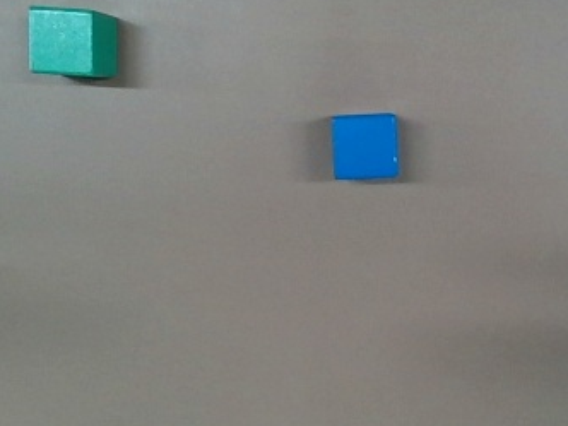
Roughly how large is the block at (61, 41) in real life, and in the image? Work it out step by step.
Actual span ≈ 6.5 cm
Edge pixels: (29, 39), (117, 46)
Apparent span = sqrt((117 - 29)^2 + (46 - 39)^2) = 88 px
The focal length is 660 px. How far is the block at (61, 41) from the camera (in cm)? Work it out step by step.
Distance from the camera = focal length * actual span / apparent span = 660 * 6.5 / 88 = 48.8 cm
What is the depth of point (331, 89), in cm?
55.6
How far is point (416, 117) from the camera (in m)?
0.560
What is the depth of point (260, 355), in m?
0.595
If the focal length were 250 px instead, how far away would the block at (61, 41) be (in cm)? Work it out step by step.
Distance from the camera = focal length * actual span / apparent span = 250 * 6.5 / 88 = 18.5 cm
